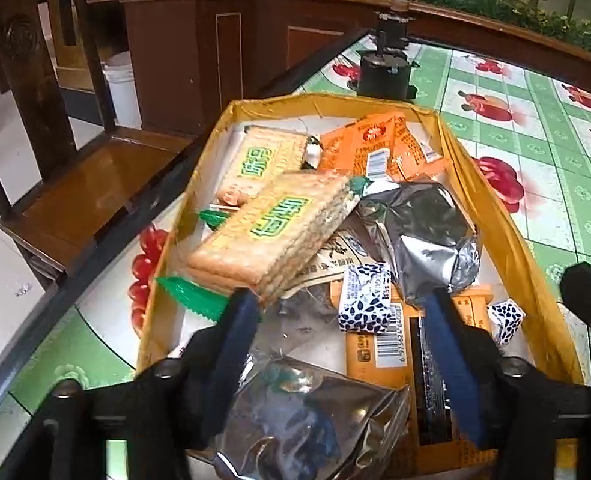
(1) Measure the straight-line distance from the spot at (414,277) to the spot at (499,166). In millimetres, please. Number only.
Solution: 221
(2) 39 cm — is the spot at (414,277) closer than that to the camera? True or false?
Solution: true
